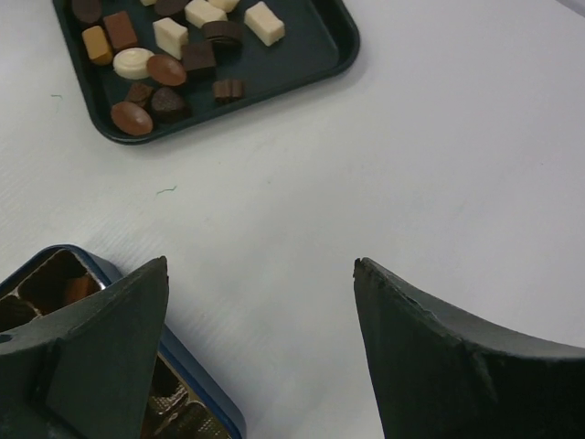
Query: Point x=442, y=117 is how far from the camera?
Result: 358 mm or so.
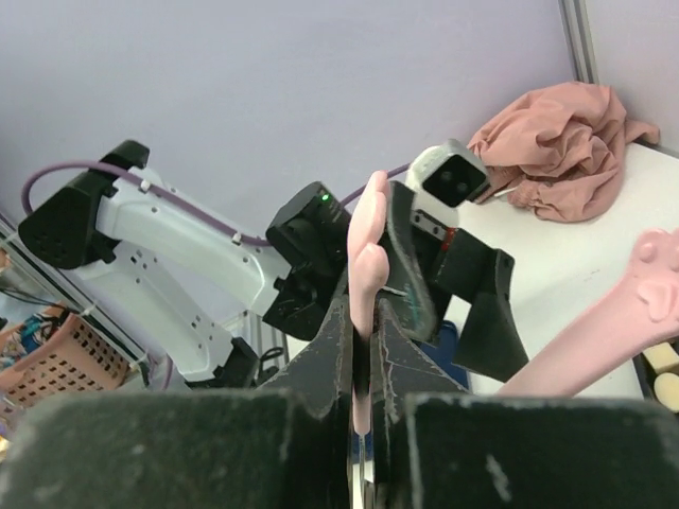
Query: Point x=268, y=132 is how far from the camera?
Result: 797 mm or so.
